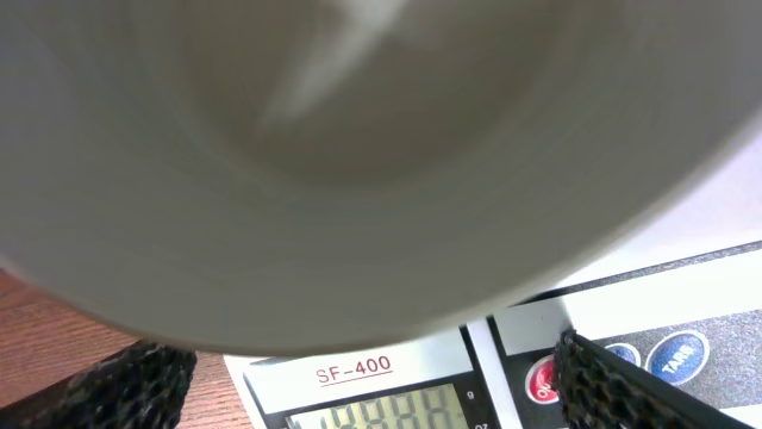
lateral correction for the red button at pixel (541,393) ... right
